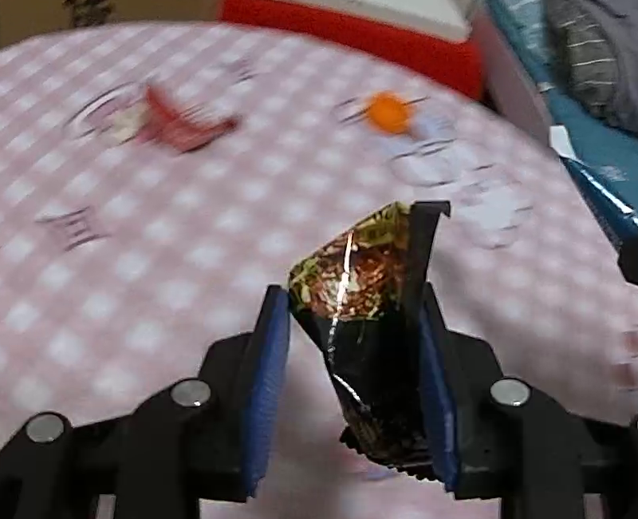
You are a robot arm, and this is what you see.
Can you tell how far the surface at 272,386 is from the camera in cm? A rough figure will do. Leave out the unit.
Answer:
10
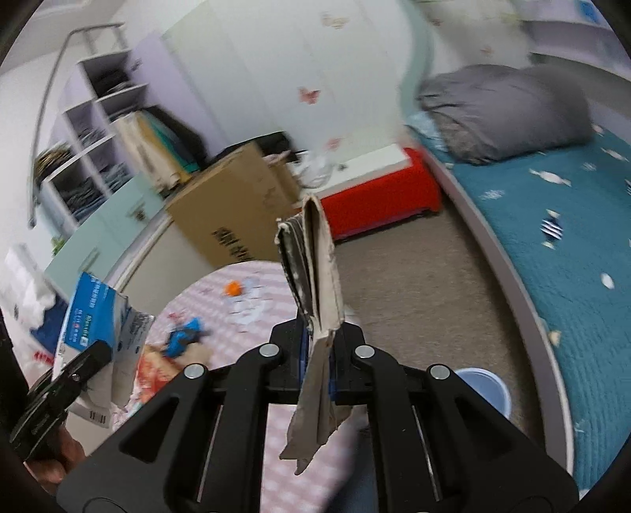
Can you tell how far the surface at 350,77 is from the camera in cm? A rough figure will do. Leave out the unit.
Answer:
118
